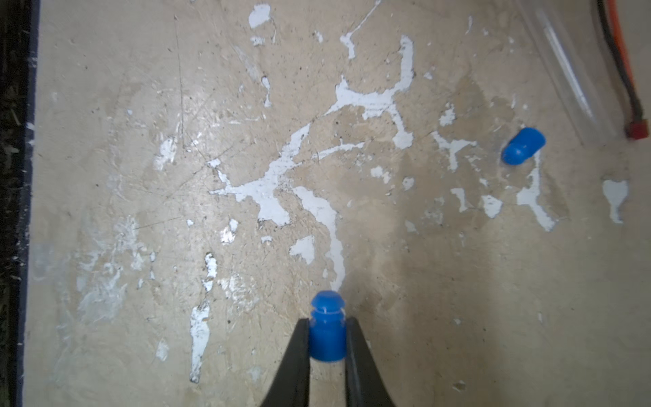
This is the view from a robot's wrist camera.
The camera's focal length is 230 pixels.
Jaw opening for the blue stopper at 329,317?
1.3 centimetres.

